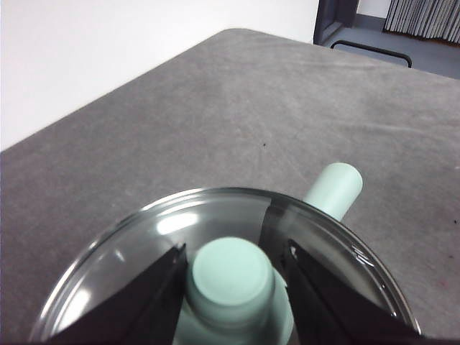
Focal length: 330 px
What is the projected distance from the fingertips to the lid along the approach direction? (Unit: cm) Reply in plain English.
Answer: Around 6.4 cm to go.
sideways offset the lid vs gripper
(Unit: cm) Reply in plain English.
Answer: Maybe 2.4 cm to the left.
